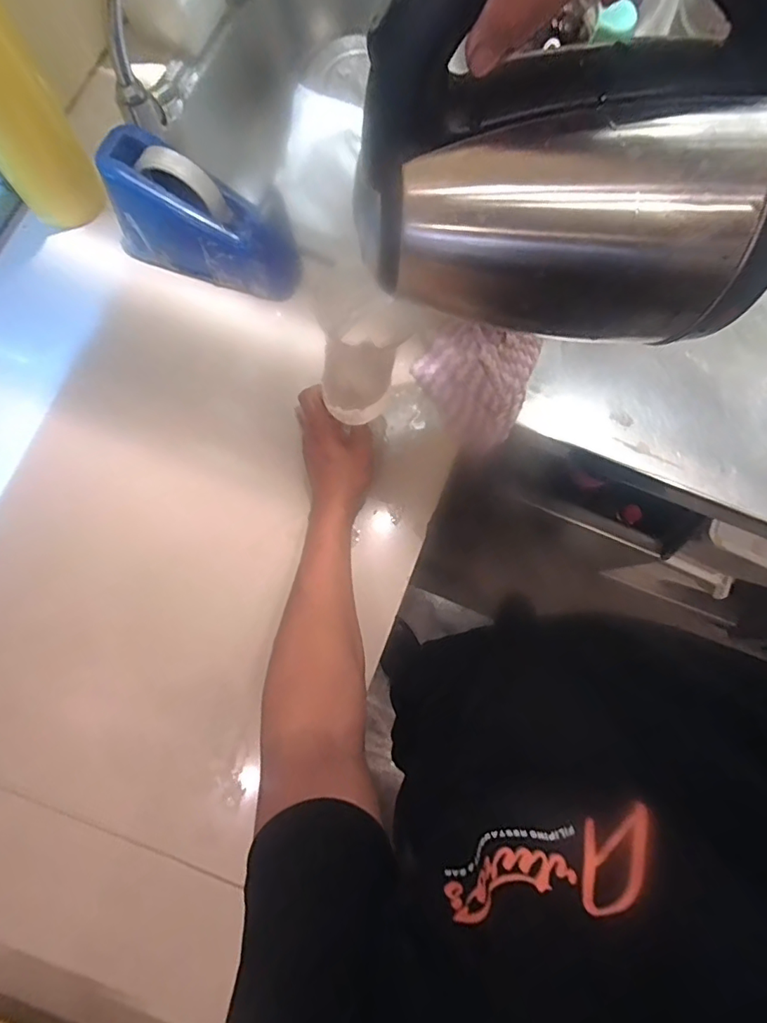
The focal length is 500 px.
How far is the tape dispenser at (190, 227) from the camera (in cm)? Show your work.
Edge pixels: (95, 163), (301, 264)
Physical span: about 24.9 cm
Span in the image = sqrt((301 - 95)^2 + (264 - 163)^2) = 229 px
Depth = focal length * physical span / span in the image = 500 * 24.9 / 229 = 54.4 cm
